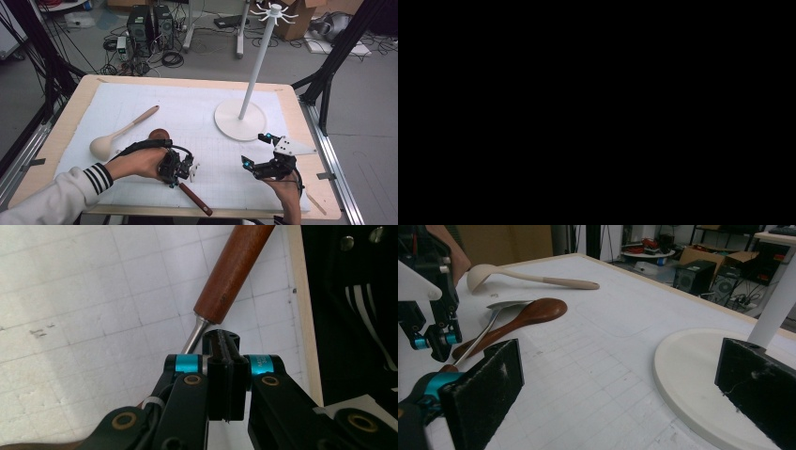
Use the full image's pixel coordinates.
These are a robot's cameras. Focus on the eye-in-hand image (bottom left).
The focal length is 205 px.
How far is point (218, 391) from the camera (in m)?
0.069
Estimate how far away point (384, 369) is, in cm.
28.8
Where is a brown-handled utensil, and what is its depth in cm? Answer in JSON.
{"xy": [234, 269], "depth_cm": 10.2}
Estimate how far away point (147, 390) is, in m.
0.139
